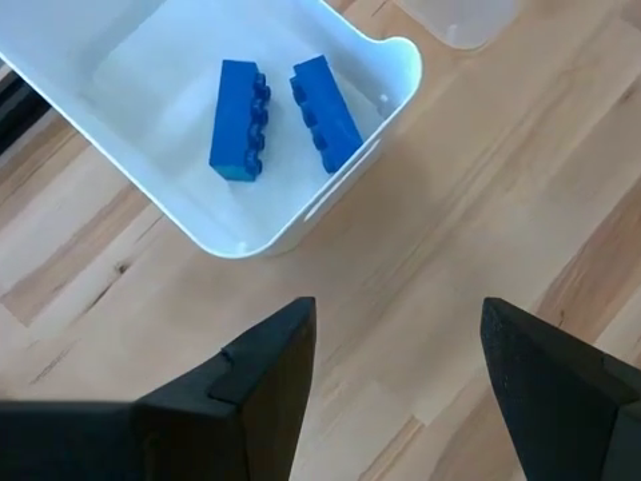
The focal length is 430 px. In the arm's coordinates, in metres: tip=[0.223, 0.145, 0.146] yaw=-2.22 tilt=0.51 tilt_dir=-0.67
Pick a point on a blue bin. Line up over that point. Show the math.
Blue bin: pixel (377, 67)
Where the gripper would land: (382, 318)
Offset right in the picture: about -0.002 m
Offset up in the picture: about 0.140 m
Picture right, in the arm's axes = (cos(yaw), sin(yaw)) = (cos(-2.22), sin(-2.22)) = (-0.605, -0.797)
Picture up, in the arm's axes = (-sin(yaw), cos(yaw)) = (0.797, -0.605)
Move = offset right * picture right + offset up * picture up = -0.002 * (-0.605, -0.797) + 0.140 * (0.797, -0.605) = (0.113, -0.083) m
Goal = tip + move = (0.223, 0.145) + (0.113, -0.083) = (0.336, 0.062) m
Length of the move = sqrt(0.113^2 + (-0.083)^2) = 0.140 m
Already lined up (within 0.02 m)? 0.140 >= 0.02, so no
